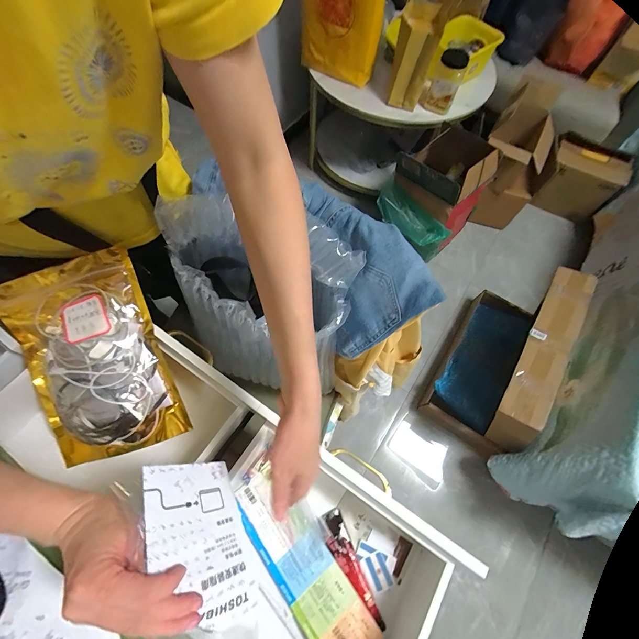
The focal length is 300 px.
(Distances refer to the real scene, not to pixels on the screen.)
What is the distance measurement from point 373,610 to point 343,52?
1.612 metres

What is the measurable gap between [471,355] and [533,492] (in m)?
0.505

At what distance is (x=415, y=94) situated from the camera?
1.134 meters

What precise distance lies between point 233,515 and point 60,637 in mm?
192

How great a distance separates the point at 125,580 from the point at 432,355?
1.233 m

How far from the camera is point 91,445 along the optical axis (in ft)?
1.489

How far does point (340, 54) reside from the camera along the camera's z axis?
118.9cm

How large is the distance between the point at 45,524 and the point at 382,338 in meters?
0.389

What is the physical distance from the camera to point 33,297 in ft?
1.414

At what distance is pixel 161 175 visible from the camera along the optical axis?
434 millimetres

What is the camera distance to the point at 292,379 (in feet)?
0.902

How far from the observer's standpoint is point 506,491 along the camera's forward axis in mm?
970

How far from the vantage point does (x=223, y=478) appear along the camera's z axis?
35.9 cm

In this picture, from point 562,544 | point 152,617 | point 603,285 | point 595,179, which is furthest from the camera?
point 595,179

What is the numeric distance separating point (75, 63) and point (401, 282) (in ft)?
1.126

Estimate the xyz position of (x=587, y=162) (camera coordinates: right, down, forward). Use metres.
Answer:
(1.100, -0.643, 1.244)

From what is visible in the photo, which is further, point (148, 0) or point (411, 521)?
point (411, 521)

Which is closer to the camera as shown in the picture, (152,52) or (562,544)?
(152,52)

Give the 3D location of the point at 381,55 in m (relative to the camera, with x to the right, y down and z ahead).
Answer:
(0.255, -1.093, 1.258)

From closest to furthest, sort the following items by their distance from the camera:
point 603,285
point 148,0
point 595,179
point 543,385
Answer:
point 148,0 → point 543,385 → point 603,285 → point 595,179

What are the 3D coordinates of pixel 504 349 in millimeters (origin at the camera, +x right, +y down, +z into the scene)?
(717, 115, 1174)

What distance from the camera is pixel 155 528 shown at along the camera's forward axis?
0.267 meters

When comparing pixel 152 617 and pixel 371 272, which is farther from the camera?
pixel 371 272
